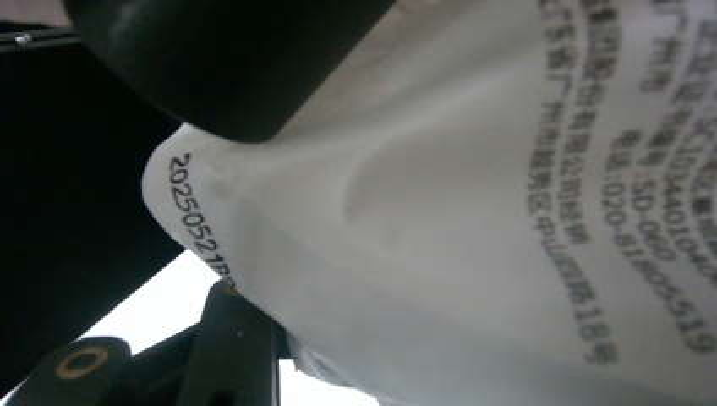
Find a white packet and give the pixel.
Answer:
(474,210)

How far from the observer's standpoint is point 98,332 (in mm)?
348

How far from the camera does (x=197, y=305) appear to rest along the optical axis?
1.132 ft
